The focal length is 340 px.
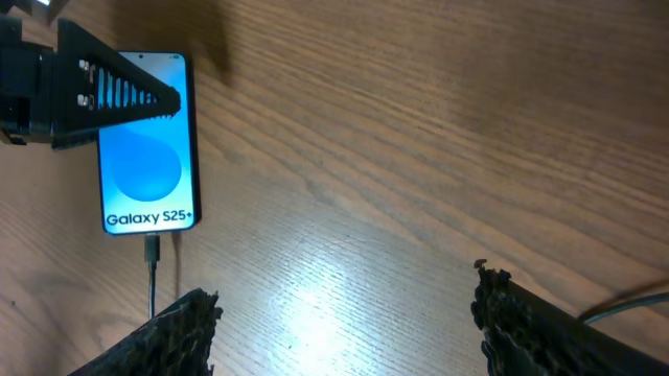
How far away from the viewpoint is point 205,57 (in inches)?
11.82

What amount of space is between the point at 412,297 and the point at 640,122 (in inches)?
7.36

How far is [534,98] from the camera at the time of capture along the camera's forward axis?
228 mm

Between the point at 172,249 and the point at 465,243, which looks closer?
the point at 465,243

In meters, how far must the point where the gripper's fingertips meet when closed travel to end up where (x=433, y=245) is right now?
0.172

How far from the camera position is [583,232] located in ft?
0.727

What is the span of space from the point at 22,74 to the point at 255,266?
0.200 metres

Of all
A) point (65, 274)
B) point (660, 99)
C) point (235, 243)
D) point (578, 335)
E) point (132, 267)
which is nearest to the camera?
point (578, 335)

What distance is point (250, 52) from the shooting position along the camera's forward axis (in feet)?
0.943

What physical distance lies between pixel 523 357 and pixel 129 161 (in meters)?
0.310

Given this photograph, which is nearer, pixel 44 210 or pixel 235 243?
pixel 235 243

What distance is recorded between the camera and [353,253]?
0.875 ft

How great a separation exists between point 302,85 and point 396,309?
0.628ft

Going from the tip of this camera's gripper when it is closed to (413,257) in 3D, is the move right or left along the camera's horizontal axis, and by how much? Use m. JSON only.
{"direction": "right", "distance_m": 0.062}

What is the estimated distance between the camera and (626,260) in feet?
0.707

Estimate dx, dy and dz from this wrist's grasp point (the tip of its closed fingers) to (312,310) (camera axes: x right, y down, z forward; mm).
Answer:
(-16, 67, 183)

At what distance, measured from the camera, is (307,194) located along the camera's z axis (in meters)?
0.276

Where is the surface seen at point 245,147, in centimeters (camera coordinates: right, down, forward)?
(-7.4, -3.3, 29.1)

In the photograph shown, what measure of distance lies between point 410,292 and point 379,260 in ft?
0.107

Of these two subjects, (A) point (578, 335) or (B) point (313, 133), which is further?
(B) point (313, 133)

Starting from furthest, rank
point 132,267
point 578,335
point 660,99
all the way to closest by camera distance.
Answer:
point 132,267 > point 660,99 > point 578,335

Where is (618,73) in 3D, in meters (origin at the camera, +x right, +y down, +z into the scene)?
(0.183, -0.072, 0.214)

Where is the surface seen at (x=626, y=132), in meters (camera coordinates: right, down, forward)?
(0.188, -0.035, 0.214)

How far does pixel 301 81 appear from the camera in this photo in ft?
0.902

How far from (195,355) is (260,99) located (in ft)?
0.764

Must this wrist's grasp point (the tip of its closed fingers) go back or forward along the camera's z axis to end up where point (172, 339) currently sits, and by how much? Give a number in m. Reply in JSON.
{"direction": "back", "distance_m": 0.021}

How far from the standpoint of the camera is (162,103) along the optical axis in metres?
0.236
